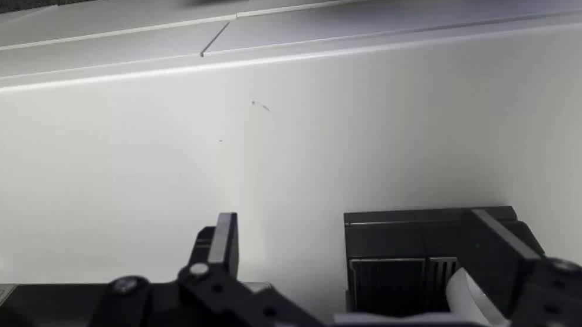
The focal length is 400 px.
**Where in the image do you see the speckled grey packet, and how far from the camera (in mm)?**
can't see any speckled grey packet

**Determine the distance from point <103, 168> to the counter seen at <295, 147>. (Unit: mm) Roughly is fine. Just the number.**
220

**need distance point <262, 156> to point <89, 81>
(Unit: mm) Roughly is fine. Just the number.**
189

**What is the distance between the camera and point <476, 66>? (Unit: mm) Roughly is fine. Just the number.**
357

